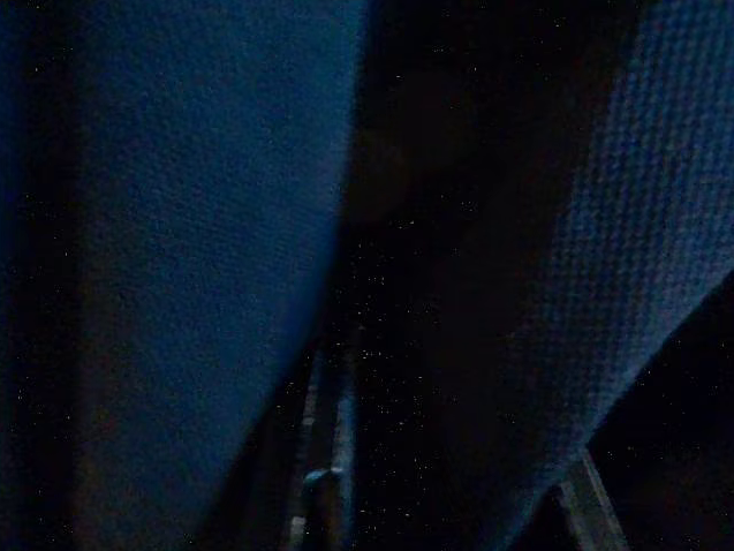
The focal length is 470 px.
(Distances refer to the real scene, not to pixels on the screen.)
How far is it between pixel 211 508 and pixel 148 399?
0.018 m

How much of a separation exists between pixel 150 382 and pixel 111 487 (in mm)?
20

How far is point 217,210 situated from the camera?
0.060m

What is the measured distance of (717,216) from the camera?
5.1 cm

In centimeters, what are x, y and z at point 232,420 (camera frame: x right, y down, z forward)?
(-1.9, 2.1, 6.8)

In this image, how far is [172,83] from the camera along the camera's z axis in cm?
5.6

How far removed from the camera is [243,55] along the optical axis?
5.7 cm

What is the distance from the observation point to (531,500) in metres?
0.060

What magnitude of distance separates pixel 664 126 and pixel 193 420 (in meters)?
0.070

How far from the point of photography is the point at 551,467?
60mm

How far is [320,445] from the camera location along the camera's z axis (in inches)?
2.55

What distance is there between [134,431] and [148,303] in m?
0.020

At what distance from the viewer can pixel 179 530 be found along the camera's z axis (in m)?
0.068

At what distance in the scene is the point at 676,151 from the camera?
0.051 m

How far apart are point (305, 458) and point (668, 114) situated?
6.1cm

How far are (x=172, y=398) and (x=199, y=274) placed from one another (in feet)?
0.058

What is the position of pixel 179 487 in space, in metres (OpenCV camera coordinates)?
(-0.027, 0.030, 0.068)

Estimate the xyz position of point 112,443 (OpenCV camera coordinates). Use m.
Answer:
(-0.036, 0.024, 0.066)
